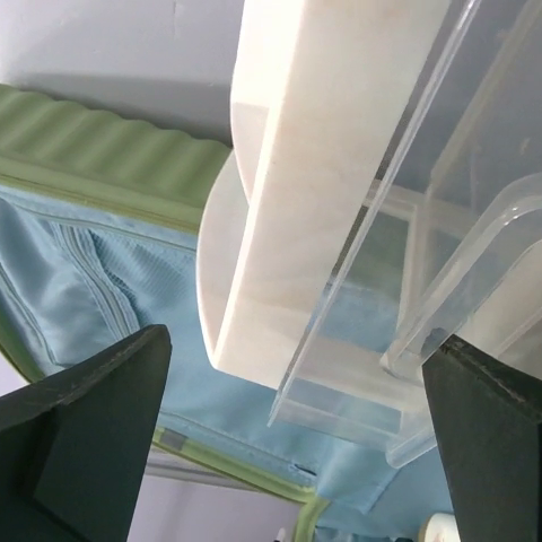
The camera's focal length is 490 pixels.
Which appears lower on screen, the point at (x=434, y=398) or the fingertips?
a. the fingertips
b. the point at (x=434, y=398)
b.
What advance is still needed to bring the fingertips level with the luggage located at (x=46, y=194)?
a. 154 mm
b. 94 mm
a.
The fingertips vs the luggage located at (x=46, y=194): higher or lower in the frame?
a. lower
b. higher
a.
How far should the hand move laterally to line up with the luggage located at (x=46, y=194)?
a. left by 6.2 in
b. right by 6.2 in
a.
